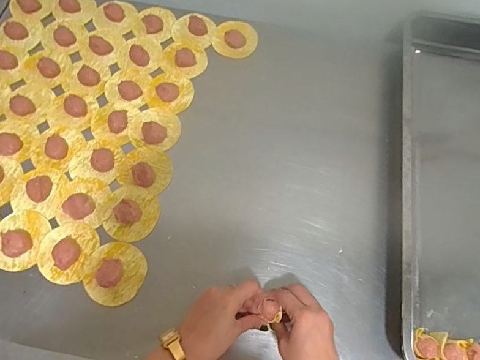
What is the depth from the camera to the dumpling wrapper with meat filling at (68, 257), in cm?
47.5
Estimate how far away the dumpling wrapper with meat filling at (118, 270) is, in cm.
46.5
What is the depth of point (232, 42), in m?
0.620
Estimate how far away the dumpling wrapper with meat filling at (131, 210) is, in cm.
49.6
